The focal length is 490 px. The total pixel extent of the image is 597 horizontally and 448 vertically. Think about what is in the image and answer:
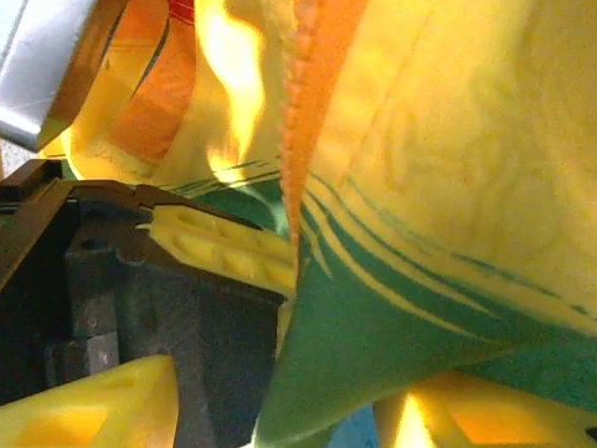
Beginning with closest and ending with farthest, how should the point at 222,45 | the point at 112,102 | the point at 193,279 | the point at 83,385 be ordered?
the point at 83,385 → the point at 193,279 → the point at 222,45 → the point at 112,102

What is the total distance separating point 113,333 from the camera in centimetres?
10.1

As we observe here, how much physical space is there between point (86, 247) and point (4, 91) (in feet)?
0.119

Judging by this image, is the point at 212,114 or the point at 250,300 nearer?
the point at 250,300

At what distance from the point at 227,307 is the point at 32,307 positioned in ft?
0.122

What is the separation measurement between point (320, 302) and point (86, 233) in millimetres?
59

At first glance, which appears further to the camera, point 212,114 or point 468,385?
point 212,114

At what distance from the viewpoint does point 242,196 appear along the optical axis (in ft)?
0.560

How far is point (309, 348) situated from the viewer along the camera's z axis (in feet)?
0.259

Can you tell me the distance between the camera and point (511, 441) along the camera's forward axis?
0.239 feet

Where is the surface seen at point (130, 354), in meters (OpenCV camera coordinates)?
(-0.035, 0.027, 0.101)

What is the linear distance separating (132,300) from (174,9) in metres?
0.122

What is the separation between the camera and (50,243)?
0.096m

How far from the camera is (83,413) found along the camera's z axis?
0.070m

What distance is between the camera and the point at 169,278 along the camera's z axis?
0.319 ft

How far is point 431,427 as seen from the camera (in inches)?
2.64

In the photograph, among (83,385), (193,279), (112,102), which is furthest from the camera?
(112,102)

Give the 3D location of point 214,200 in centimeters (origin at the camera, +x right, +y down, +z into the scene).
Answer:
(-3.1, -0.9, 17.6)

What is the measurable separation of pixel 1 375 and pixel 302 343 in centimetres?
4.7

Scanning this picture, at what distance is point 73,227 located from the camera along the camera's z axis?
11.0 cm

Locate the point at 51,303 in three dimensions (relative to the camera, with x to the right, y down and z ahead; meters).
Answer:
(-0.049, 0.016, 0.095)

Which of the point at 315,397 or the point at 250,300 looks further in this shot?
the point at 250,300
